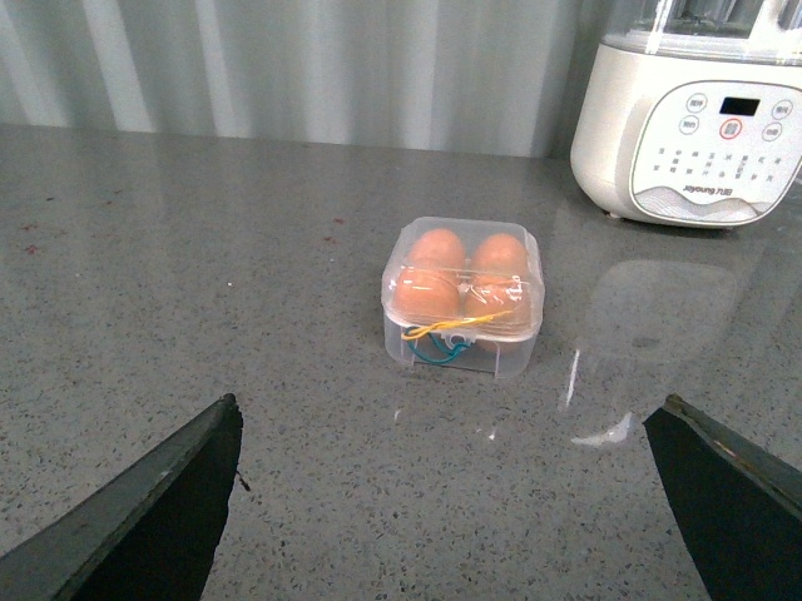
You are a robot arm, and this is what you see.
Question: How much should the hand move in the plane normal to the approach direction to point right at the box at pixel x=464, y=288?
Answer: 30 millimetres right / 72 millimetres down

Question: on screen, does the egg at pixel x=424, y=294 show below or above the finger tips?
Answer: above

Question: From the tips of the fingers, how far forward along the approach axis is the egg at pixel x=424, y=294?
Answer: 180 millimetres

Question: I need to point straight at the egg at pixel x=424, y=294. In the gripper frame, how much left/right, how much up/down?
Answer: 6 millimetres right / 70 millimetres down

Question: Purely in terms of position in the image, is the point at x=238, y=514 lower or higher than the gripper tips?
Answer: lower

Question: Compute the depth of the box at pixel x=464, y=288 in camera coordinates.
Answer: 304 millimetres

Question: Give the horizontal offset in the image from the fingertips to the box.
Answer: 30 millimetres right

